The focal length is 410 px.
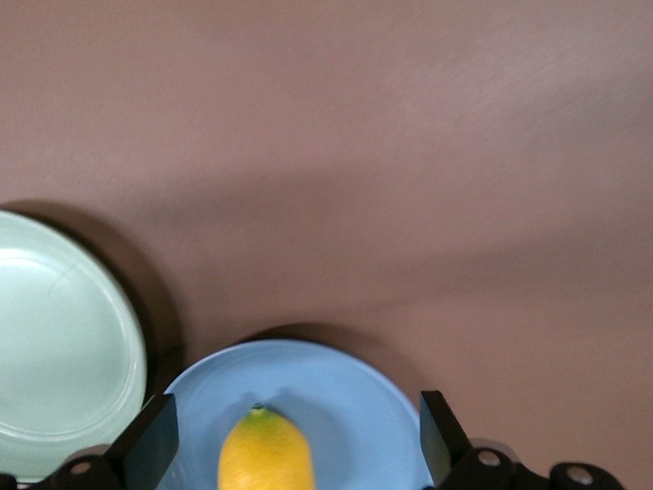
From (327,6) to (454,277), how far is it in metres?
0.178

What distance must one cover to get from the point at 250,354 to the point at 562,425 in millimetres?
220

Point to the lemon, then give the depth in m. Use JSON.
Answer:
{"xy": [267, 457], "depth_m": 0.250}

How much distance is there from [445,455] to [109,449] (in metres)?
0.095

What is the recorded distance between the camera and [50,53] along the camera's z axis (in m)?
0.252

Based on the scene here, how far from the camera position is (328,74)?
0.794 feet

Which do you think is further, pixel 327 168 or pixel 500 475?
pixel 327 168

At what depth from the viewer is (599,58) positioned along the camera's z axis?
22.9 centimetres

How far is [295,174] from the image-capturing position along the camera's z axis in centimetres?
25.7

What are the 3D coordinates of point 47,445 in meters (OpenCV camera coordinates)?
(-0.206, 0.148, 0.301)

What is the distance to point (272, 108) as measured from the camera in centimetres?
24.9

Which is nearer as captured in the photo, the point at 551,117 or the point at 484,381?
the point at 551,117

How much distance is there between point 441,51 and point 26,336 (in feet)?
1.092

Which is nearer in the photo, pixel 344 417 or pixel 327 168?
pixel 327 168

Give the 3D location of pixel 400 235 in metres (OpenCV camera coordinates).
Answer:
(0.047, -0.006, 0.260)

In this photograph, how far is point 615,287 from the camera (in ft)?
0.842

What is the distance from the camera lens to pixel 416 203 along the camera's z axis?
255 millimetres

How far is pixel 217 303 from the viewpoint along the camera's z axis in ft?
0.921
